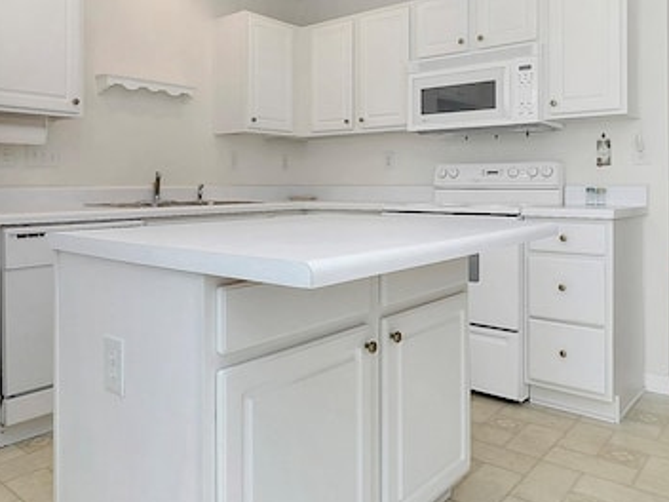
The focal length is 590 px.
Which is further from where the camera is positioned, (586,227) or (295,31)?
(295,31)

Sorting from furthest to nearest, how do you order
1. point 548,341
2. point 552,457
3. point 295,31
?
point 295,31
point 548,341
point 552,457

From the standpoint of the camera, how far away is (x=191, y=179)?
3.85m

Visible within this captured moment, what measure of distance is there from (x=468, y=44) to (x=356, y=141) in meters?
1.21

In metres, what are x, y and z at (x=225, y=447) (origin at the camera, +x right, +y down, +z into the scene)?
(-0.21, 0.38, 1.19)

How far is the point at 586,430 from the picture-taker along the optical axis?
8.86 ft

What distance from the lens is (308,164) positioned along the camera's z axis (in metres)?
4.58

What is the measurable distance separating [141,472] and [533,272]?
7.03ft

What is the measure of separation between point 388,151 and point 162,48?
1652mm

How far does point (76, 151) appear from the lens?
319cm

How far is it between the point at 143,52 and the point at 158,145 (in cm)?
57

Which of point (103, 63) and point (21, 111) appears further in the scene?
point (103, 63)

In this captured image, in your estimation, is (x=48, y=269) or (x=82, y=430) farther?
(x=48, y=269)

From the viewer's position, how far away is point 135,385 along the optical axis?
1303mm

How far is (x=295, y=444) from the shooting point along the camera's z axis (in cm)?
134

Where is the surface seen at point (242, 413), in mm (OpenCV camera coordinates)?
(-184, 318, 1217)

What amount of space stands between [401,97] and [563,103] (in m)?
1.01

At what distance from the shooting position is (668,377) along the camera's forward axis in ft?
10.2

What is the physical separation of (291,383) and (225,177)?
115 inches

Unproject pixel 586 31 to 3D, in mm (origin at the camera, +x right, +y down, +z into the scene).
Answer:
(1264, -1107, 2915)

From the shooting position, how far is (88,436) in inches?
56.6

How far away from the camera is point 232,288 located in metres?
1.17

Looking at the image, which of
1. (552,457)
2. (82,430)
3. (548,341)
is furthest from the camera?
(548,341)
